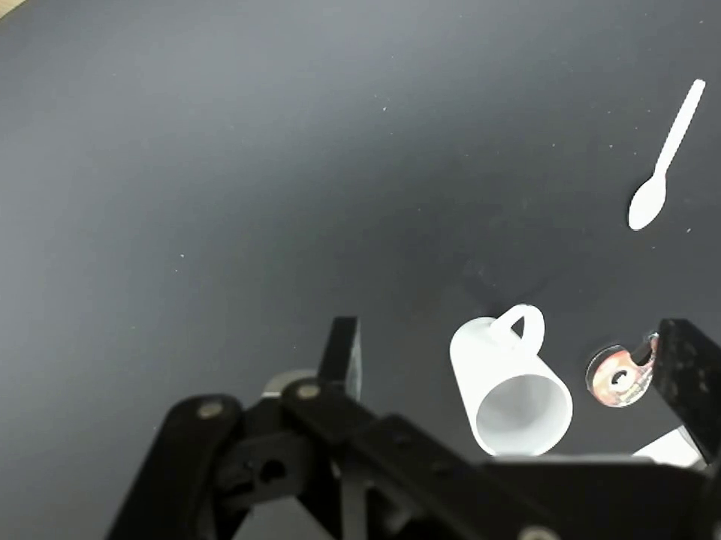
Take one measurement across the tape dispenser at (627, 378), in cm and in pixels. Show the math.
Actual span ≈ 6.9 cm
Edge pixels: (617, 344), (634, 402)
Apparent span = √((634 - 617)² + (402 - 344)²) = 60 px
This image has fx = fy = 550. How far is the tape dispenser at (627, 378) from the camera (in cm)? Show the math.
Distance from the camera = focal length × actual span / apparent span = 550 × 6.9 / 60 = 63.2 cm
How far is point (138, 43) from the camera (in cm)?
44.3
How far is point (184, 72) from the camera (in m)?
0.45
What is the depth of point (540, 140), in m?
0.51
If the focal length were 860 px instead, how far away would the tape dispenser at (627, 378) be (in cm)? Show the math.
Distance from the camera = focal length × actual span / apparent span = 860 × 6.9 / 60 = 98.9 cm
